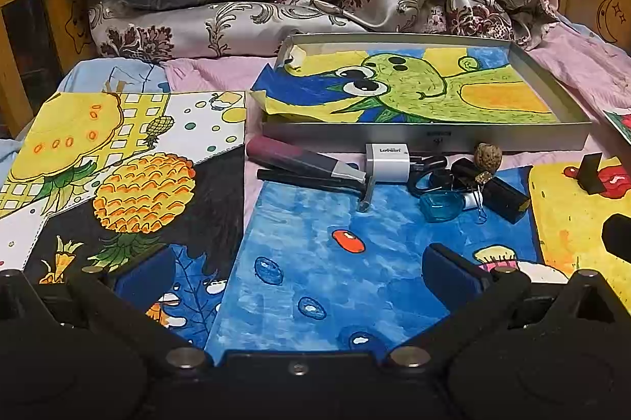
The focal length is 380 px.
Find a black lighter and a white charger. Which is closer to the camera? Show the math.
Black lighter: at (507, 195), depth ≈ 28.8 cm
White charger: at (389, 160), depth ≈ 33.4 cm
Depths: 28.8 < 33.4
Answer: black lighter
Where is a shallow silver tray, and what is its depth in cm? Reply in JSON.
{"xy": [427, 135], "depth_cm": 35.4}
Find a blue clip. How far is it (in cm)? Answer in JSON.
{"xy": [481, 214], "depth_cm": 29.2}
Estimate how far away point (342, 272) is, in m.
0.255
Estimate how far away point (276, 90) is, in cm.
43.4
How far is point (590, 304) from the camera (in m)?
0.072
